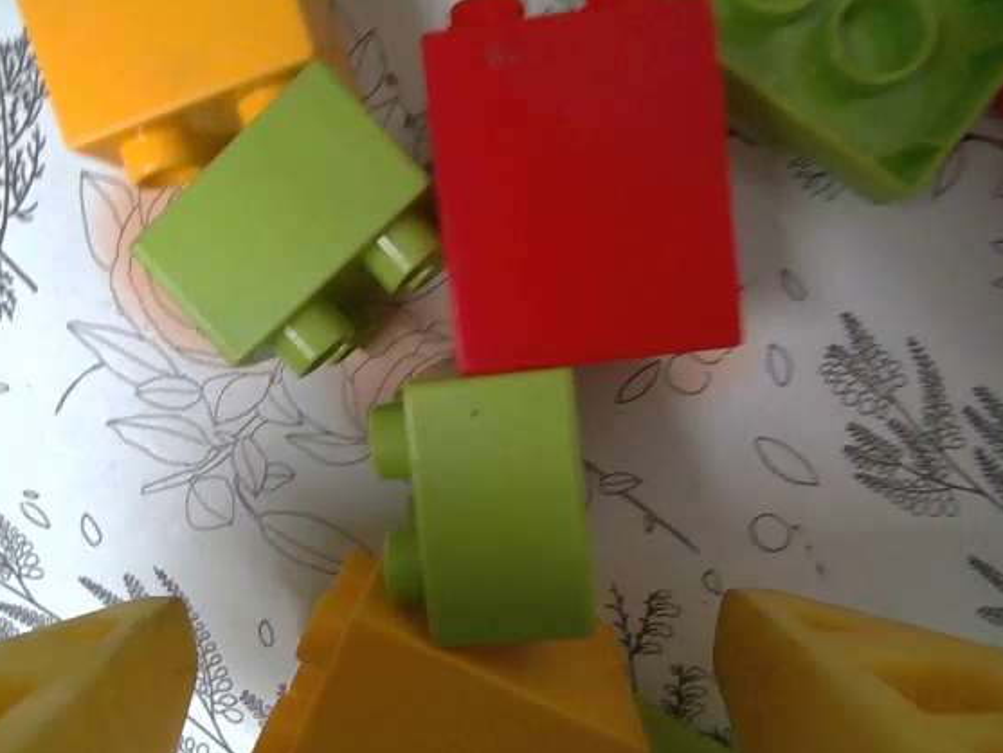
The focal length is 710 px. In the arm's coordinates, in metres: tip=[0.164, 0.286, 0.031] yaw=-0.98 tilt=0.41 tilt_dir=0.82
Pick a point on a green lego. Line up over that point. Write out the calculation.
Green lego: pixel (499, 507)
Going straight down, the gripper lands at: (455, 626)
Offset right in the picture ≈ 0.006 m
Offset up in the picture ≈ 0.020 m
Picture right, in the arm's axes = (cos(yaw), sin(yaw)) = (cos(-0.98), sin(-0.98)) = (0.557, -0.830)
Picture up, in the arm's axes = (-sin(yaw), cos(yaw)) = (0.830, 0.557)
Move = offset right · picture right + offset up · picture up = 0.006 · (0.557, -0.830) + 0.020 · (0.830, 0.557) = (0.020, 0.006) m
Goal = tip + move = (0.164, 0.286) + (0.020, 0.006) = (0.184, 0.292) m
Distance to move = √(0.020² + 0.006²) = 0.021 m
Lined up before the move (within 0.02 m)? 0.021 ≥ 0.02, so no
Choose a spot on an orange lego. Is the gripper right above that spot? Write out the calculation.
Orange lego: pixel (460, 726)
Going straight down, the gripper lands at: (455, 626)
Offset right in the picture ≈ 0.001 m
Offset up in the picture ≈ -0.007 m
Picture right, in the arm's axes = (cos(yaw), sin(yaw)) = (cos(-0.98), sin(-0.98)) = (0.557, -0.830)
Picture up, in the arm's axes = (-sin(yaw), cos(yaw)) = (0.830, 0.557)
Move = offset right · picture right + offset up · picture up = 0.001 · (0.557, -0.830) + (-0.007) · (0.830, 0.557) = (-0.005, -0.005) m
Goal = tip + move = (0.164, 0.286) + (-0.005, -0.005) = (0.159, 0.281) m
Distance to move = √((-0.005)² + (-0.005)²) = 0.007 m
Lined up (within 0.02 m)? 0.007 < 0.02, so yes
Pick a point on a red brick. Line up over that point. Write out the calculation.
Red brick: pixel (586, 197)
Going straight down, the gripper lands at: (455, 626)
Offset right in the picture ≈ 0.017 m
Offset up in the picture ≈ 0.054 m
Picture right, in the arm's axes = (cos(yaw), sin(yaw)) = (cos(-0.98), sin(-0.98)) = (0.557, -0.830)
Picture up, in the arm's axes = (-sin(yaw), cos(yaw)) = (0.830, 0.557)
Move = offset right · picture right + offset up · picture up = 0.017 · (0.557, -0.830) + 0.054 · (0.830, 0.557) = (0.054, 0.016) m
Goal = tip + move = (0.164, 0.286) + (0.054, 0.016) = (0.218, 0.302) m
Distance to move = √(0.054² + 0.016²) = 0.056 m
Lined up before the move (within 0.02 m)? 0.056 ≥ 0.02, so no
